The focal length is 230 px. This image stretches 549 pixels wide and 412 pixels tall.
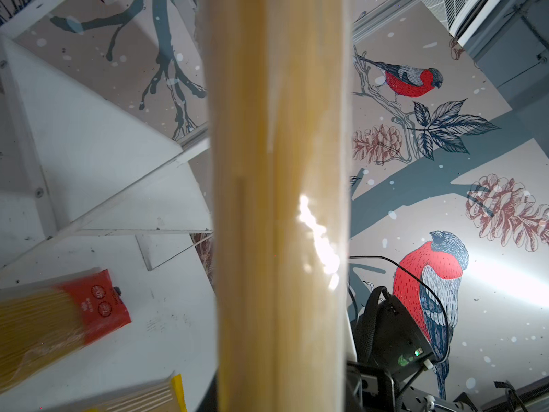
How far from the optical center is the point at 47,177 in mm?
198

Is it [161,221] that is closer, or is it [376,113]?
[161,221]

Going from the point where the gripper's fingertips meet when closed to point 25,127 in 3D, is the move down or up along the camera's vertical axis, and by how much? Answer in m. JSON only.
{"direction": "up", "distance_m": 0.112}

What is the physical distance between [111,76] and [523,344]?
1134 millimetres

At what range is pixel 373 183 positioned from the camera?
2.177ft

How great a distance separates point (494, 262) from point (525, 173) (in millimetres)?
226

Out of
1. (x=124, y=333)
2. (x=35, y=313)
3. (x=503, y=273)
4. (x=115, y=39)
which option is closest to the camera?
(x=35, y=313)

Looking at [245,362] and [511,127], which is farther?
[511,127]

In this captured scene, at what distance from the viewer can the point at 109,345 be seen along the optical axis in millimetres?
344

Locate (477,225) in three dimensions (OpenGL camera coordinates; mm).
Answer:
(536, -47, -606)

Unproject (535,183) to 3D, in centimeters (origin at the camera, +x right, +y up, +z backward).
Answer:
(66.7, 5.5, -58.2)

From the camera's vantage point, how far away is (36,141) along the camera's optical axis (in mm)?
204

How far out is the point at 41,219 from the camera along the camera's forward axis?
0.189 m

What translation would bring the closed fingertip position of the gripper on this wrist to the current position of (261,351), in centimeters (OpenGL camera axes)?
(-0.4, 1.5, 3.6)

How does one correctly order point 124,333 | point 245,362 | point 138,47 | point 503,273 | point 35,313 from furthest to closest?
point 503,273 → point 138,47 → point 124,333 → point 35,313 → point 245,362

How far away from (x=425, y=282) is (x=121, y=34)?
0.873m

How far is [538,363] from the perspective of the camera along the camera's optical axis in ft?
1.884

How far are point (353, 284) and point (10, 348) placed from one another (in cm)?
65.1

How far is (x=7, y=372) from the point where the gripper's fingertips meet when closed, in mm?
297

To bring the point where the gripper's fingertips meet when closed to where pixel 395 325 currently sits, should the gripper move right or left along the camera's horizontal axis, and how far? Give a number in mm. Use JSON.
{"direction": "right", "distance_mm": 119}

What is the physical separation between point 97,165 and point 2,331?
17.1cm

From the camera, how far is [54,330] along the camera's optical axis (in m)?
0.268

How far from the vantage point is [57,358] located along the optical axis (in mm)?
264

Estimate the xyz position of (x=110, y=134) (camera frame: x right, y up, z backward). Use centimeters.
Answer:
(-21.2, 8.6, -30.0)

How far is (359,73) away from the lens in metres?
0.698

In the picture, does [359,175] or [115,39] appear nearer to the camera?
[115,39]

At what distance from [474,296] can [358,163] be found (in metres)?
0.442
